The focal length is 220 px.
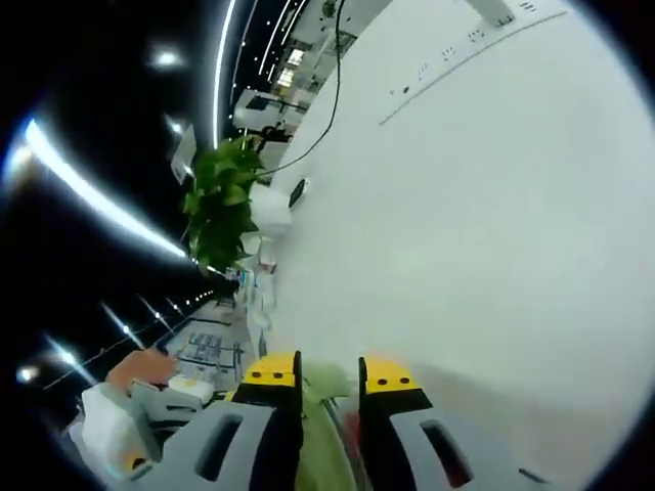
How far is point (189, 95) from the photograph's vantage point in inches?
93.65

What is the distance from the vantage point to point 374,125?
0.855 feet

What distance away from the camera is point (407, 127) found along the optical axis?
193 millimetres

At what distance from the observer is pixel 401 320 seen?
16.0 cm

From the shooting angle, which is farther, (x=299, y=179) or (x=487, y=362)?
(x=299, y=179)

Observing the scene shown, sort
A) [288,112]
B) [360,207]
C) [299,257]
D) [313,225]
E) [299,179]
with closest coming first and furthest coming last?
[360,207] → [313,225] → [299,257] → [299,179] → [288,112]

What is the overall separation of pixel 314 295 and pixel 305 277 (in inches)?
2.54

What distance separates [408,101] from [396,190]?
116mm

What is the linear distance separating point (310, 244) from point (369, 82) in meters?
0.328

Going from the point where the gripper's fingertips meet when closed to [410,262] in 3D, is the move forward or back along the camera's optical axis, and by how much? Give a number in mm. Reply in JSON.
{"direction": "forward", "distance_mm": 37}

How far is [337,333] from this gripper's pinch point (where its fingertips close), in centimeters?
12.9

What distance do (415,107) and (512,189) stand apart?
15.1cm

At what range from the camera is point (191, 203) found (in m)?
0.410

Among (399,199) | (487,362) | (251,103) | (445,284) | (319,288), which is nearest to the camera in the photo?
(487,362)

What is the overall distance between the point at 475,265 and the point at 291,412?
0.122 m

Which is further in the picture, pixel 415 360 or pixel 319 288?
pixel 319 288

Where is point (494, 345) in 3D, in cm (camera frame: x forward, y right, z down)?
(8.8, 8.4, 5.0)

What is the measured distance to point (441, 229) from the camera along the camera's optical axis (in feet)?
0.464

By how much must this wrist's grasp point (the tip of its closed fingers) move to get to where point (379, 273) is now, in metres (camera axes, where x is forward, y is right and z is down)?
(0.071, 0.024, -0.036)

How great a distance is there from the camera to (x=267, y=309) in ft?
2.110

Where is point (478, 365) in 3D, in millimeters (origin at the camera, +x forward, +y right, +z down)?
(93, 78, 65)

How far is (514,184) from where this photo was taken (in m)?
0.092

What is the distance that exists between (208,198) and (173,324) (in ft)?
16.827

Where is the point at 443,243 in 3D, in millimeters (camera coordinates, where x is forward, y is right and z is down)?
(138, 71, -6)

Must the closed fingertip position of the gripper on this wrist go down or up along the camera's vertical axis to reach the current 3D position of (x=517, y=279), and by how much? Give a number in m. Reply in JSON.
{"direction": "up", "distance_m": 0.041}

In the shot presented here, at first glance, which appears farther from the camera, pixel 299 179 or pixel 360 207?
pixel 299 179

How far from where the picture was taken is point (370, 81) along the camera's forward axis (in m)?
0.301
